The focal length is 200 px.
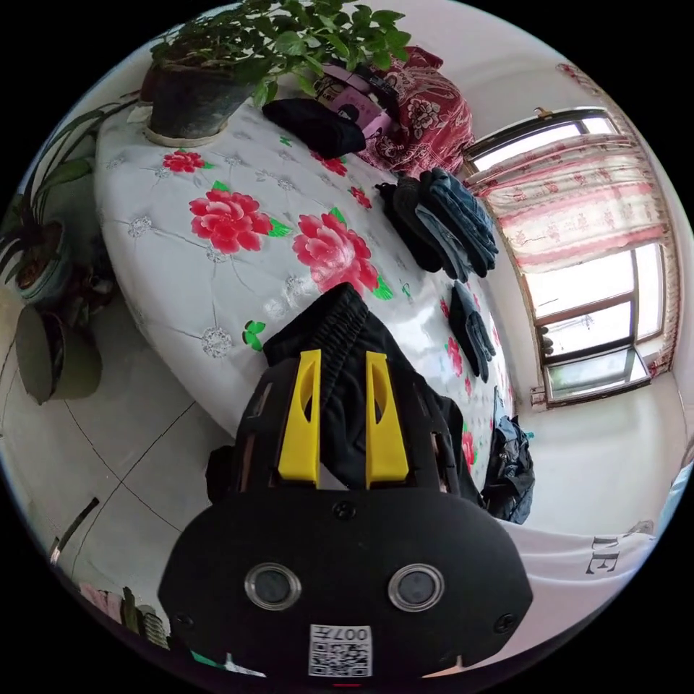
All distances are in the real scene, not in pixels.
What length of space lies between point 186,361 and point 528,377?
3.35 metres

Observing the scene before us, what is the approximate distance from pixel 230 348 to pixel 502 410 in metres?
1.84

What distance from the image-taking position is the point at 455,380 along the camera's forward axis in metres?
0.72

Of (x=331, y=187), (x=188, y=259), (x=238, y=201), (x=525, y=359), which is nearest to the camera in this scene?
(x=188, y=259)

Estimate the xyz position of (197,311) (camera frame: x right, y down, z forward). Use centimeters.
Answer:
(-18.9, -5.0, 20.7)

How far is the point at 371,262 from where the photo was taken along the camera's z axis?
481 millimetres

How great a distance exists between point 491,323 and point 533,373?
1359 millimetres

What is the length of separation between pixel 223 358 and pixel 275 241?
217mm

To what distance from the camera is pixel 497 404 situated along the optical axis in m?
1.24

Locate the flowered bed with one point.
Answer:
[217, 274]

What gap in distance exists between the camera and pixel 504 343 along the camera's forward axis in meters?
2.07

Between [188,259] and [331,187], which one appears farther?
[331,187]

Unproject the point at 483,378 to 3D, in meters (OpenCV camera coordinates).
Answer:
(0.663, 0.133, 0.891)

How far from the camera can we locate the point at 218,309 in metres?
0.23

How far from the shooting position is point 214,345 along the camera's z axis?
215mm

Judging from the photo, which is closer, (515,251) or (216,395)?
(216,395)

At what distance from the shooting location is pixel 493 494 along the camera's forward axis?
2.569ft

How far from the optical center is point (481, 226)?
0.52 meters
